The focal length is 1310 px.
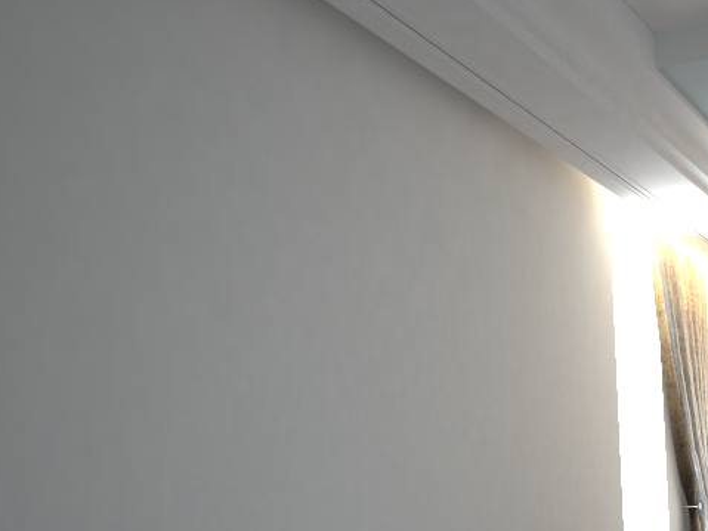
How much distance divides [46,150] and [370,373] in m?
2.67

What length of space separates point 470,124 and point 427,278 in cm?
139

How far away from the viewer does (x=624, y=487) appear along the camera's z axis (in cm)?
1244

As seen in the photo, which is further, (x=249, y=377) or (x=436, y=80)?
(x=436, y=80)

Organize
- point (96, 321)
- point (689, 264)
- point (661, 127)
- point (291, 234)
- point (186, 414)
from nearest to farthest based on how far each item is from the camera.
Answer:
point (96, 321) < point (186, 414) < point (291, 234) < point (661, 127) < point (689, 264)

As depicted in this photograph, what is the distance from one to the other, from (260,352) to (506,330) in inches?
123

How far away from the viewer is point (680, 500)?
12.6 meters

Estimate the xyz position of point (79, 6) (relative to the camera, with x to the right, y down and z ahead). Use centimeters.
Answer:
(-112, -106, 560)

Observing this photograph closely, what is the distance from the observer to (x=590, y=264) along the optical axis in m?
10.9

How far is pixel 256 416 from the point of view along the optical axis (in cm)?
636

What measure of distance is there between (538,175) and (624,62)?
173cm

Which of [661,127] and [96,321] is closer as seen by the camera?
[96,321]

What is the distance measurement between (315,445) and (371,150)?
188cm

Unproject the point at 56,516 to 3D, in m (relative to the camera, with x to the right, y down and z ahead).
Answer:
(-1.14, 0.97, 5.10)

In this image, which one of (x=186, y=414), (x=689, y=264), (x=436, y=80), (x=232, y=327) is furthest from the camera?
(x=689, y=264)

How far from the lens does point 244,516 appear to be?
6.17 metres

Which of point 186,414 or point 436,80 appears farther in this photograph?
point 436,80

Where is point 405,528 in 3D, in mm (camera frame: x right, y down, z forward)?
(299, 1530, 7552)

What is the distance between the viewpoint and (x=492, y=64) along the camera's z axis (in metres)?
7.92

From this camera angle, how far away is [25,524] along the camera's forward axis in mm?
4956

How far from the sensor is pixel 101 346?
545cm

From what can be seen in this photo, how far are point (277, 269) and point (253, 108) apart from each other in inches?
31.8

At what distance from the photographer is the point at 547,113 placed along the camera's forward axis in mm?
8845
